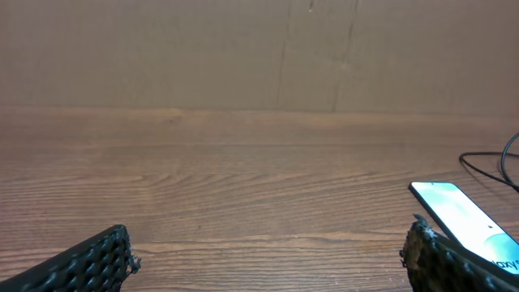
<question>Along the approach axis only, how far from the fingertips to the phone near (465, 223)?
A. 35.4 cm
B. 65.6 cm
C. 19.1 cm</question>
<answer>C</answer>
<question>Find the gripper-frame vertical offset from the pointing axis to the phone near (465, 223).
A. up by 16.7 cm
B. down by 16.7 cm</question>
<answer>B</answer>
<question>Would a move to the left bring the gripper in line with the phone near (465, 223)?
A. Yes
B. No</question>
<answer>B</answer>
